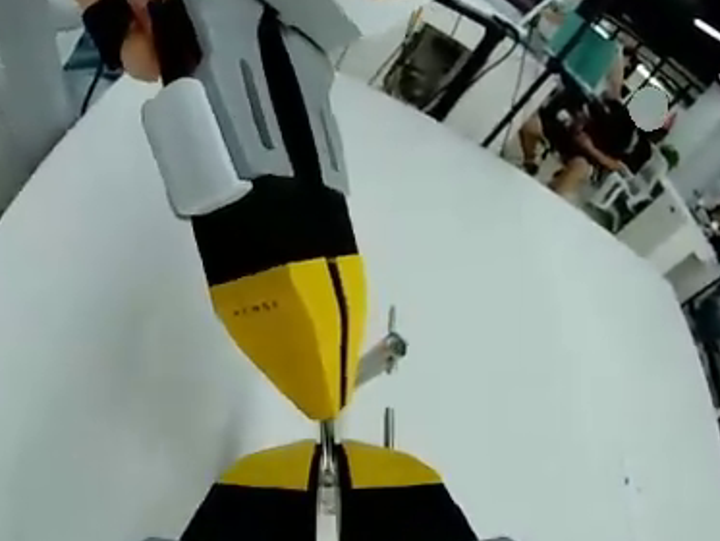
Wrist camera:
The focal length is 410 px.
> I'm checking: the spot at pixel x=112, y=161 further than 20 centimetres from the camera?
Yes
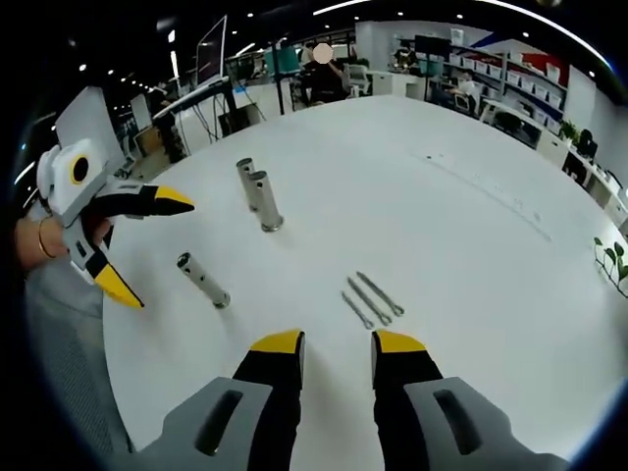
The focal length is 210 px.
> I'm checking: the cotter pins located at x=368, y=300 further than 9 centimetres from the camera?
Yes
